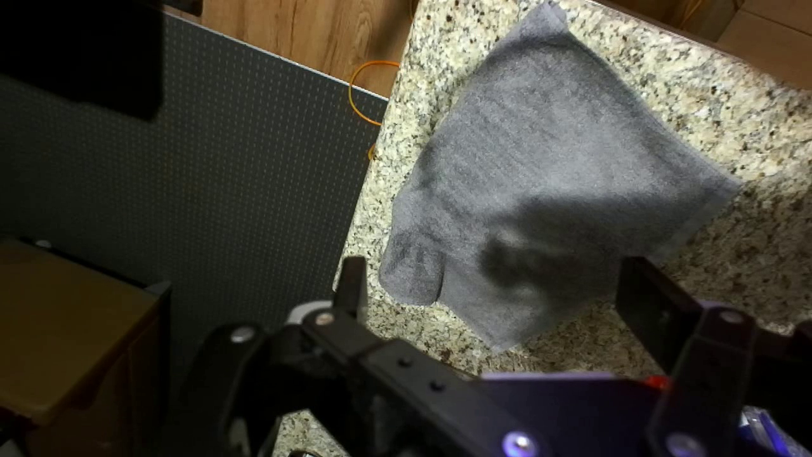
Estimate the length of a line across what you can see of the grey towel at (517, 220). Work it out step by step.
Real size ≈ 37.7 cm
Edges: (440, 300), (638, 97)
Apparent size = √((638 − 440)² + (300 − 97)²) = 284 px
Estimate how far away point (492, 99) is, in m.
0.528
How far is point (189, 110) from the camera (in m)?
1.573
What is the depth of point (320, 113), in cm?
149.3
